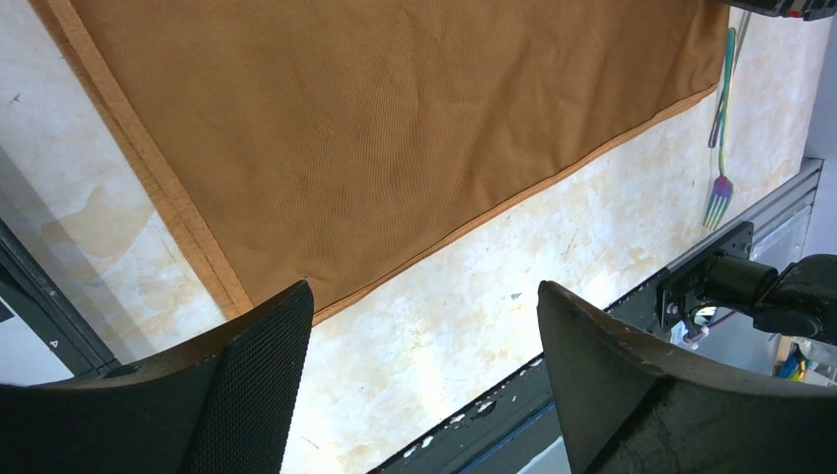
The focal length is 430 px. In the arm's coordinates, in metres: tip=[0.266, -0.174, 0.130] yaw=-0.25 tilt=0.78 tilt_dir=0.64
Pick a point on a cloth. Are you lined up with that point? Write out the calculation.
Cloth: pixel (336, 127)
Going straight down, the gripper lands at: (317, 221)
Gap right in the picture ≈ 0.013 m
Gap up in the picture ≈ 0.052 m
Picture right, in the arm's axes = (cos(yaw), sin(yaw)) = (cos(-0.25), sin(-0.25)) = (0.969, -0.247)
Picture up, in the arm's axes = (-sin(yaw), cos(yaw)) = (0.247, 0.969)
Move = gap right * picture right + gap up * picture up = 0.013 * (0.969, -0.247) + 0.052 * (0.247, 0.969) = (0.025, 0.047) m
Target = tip + move = (0.266, -0.174) + (0.025, 0.047) = (0.291, -0.127) m
Length of the move = sqrt(0.025^2 + 0.047^2) = 0.053 m
Lined up (within 0.02 m)? 0.053 >= 0.02, so no
